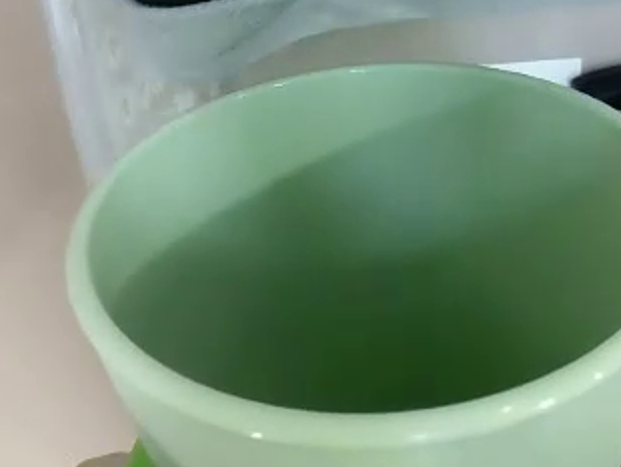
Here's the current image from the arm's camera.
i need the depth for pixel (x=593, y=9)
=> It's 7.6 inches away.
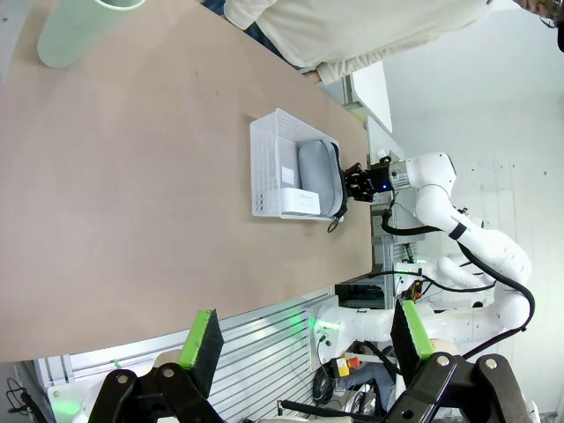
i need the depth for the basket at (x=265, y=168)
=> It's 23.9 inches away.
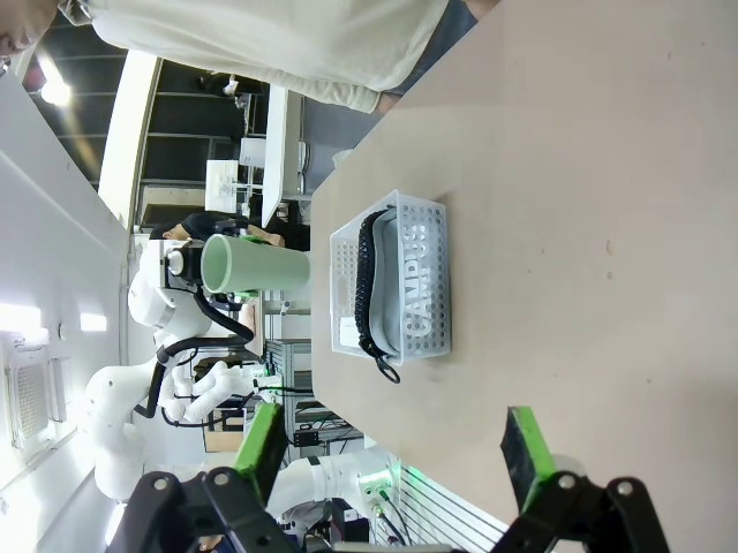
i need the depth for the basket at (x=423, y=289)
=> It's 19.8 inches away.
